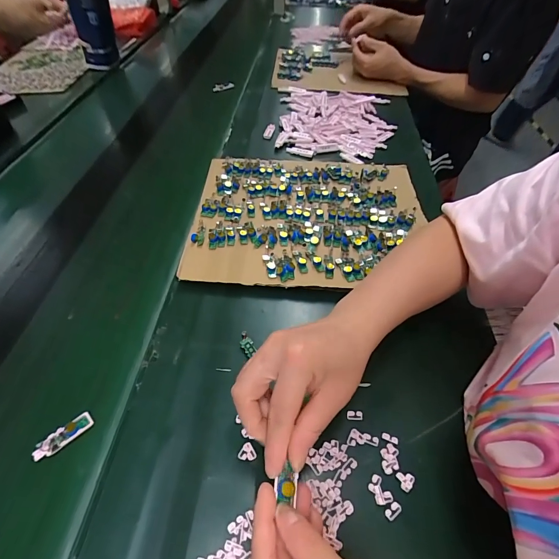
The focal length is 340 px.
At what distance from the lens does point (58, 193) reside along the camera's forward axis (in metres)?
0.894

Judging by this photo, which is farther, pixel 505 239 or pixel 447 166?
pixel 447 166

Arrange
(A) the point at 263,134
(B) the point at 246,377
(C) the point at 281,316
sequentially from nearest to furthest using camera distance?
(B) the point at 246,377
(C) the point at 281,316
(A) the point at 263,134

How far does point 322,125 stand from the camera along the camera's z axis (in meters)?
0.752

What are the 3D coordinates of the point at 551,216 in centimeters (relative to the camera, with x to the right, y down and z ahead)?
(20.2, -4.6, 26.0)

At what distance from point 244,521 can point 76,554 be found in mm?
134

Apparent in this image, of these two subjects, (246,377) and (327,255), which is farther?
(327,255)

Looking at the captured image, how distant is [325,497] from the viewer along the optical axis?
0.937 ft

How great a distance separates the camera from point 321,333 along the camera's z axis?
25.7cm

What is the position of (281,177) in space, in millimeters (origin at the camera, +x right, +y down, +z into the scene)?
(2, -170, 574)

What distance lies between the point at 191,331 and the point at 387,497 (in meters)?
0.258

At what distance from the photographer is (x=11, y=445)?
1.588 ft

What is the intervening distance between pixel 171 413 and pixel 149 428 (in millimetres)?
23

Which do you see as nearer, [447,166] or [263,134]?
[263,134]

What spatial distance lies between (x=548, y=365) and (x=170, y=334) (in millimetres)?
345

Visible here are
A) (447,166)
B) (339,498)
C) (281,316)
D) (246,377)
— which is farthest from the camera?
(447,166)

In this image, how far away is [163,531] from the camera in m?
0.263

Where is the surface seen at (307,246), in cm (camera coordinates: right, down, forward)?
(3.7, -4.5, 46.9)

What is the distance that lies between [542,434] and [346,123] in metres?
0.714

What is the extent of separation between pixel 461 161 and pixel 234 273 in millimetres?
923

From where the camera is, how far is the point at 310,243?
47.2 centimetres

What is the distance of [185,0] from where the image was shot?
1623mm

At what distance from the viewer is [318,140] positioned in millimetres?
707
